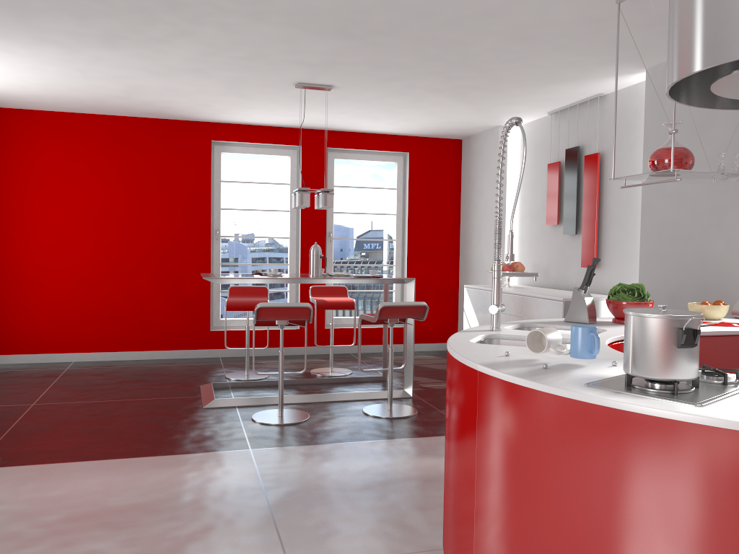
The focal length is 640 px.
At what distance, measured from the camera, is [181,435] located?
4176mm

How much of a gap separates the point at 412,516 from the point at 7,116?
5.88 m

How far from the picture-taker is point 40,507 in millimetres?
2994

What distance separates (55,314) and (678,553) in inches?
259

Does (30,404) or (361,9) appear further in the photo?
(30,404)

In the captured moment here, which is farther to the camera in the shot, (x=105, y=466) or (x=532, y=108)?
(x=532, y=108)

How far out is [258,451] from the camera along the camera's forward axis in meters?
3.87

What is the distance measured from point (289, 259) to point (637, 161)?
12.8ft

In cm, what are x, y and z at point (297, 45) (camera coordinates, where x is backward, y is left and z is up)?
(-433, 49, 156)

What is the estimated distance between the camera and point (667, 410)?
1.45 m

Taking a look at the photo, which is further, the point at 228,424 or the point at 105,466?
the point at 228,424

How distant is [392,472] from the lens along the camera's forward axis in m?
3.54

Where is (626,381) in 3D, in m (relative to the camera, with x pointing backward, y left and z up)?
(-1.67, -0.67, -0.27)

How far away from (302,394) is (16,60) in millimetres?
3391

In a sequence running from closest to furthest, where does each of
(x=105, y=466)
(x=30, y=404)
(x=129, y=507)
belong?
(x=129, y=507), (x=105, y=466), (x=30, y=404)

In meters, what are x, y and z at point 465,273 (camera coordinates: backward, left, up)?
(-7.76, -1.16, 0.04)

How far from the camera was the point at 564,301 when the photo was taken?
494cm

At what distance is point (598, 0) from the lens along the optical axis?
3466mm

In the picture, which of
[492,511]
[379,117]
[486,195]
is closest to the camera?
[492,511]

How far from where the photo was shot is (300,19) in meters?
3.82

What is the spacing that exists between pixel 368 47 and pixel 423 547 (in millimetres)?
3179

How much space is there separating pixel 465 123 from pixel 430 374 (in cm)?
271

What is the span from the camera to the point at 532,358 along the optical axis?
2.12 meters
